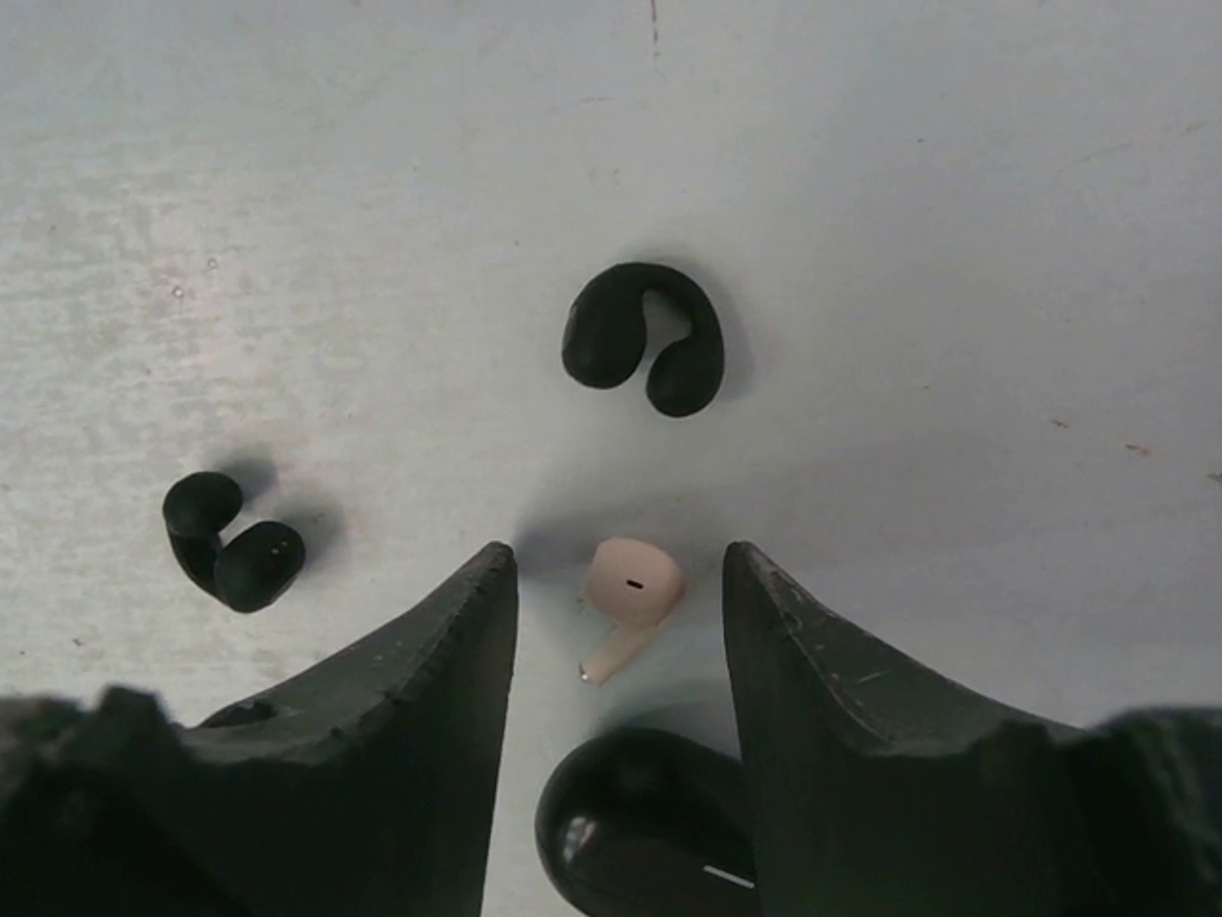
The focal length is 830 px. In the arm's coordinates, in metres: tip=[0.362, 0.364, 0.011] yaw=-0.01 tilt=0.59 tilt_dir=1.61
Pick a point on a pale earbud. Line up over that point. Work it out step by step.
Pale earbud: pixel (629, 589)
Where the gripper would land: (615, 558)
Offset right in the picture: about 0.003 m
Offset up in the picture: about -0.003 m
Picture right, in the arm's axes = (cos(yaw), sin(yaw)) = (cos(-0.01), sin(-0.01)) = (1.000, -0.010)
Picture up, in the arm's axes = (-sin(yaw), cos(yaw)) = (0.010, 1.000)
Move = offset right * picture right + offset up * picture up = 0.003 * (1.000, -0.010) + (-0.003) * (0.010, 1.000) = (0.003, -0.003) m
Target = tip + move = (0.362, 0.364) + (0.003, -0.003) = (0.365, 0.361) m
Length of the move = sqrt(0.003^2 + (-0.003)^2) = 0.004 m
Lined up to begin with (within 0.02 m)? 0.004 < 0.02, so yes
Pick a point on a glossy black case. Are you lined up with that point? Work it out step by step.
Glossy black case: pixel (642, 839)
Where the gripper would land: (615, 558)
Offset right in the picture: about 0.004 m
Offset up in the picture: about -0.047 m
Picture right, in the arm's axes = (cos(yaw), sin(yaw)) = (cos(-0.01), sin(-0.01)) = (1.000, -0.010)
Picture up, in the arm's axes = (-sin(yaw), cos(yaw)) = (0.010, 1.000)
Move = offset right * picture right + offset up * picture up = 0.004 * (1.000, -0.010) + (-0.047) * (0.010, 1.000) = (0.004, -0.047) m
Target = tip + move = (0.362, 0.364) + (0.004, -0.047) = (0.366, 0.317) m
Length of the move = sqrt(0.004^2 + (-0.047)^2) = 0.047 m
Lined up (within 0.02 m)? 0.047 >= 0.02, so no
